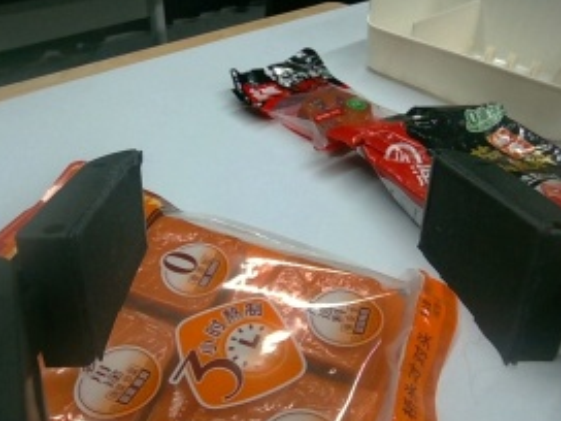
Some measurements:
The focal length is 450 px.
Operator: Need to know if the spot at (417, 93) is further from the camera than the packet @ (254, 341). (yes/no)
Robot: Yes
